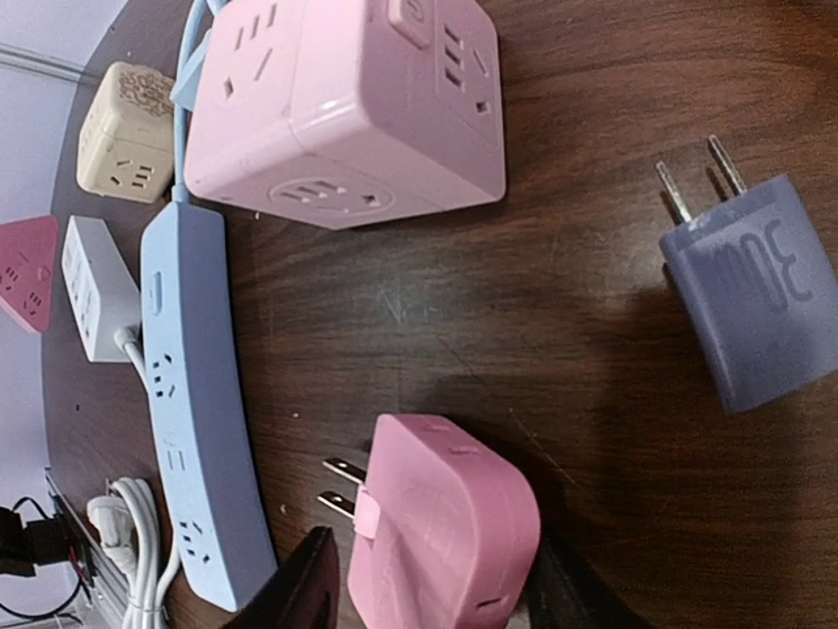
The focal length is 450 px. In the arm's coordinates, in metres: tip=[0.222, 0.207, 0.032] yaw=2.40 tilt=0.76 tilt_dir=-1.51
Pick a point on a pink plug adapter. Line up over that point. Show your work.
Pink plug adapter: at (443, 511)
Spot straight below the gripper: (432, 550)
Gap right in the image ≈ 0.006 m
Gap up in the image ≈ 0.012 m
Image right, in the arm's axes = (cos(yaw), sin(yaw)) = (cos(2.40), sin(2.40)) = (-0.737, 0.675)
Image up, in the arm's axes = (-sin(yaw), cos(yaw)) = (-0.675, -0.737)
Move = gap right × image right + gap up × image up = 0.006 × (-0.737, 0.675) + 0.012 × (-0.675, -0.737) = (-0.013, -0.005) m
Target = tip + move = (0.222, 0.207) + (-0.013, -0.005) = (0.209, 0.202) m
Length of the move = √((-0.013)² + (-0.005)²) = 0.014 m
Lined up before moving (within 0.02 m)? 0.014 < 0.02, so yes
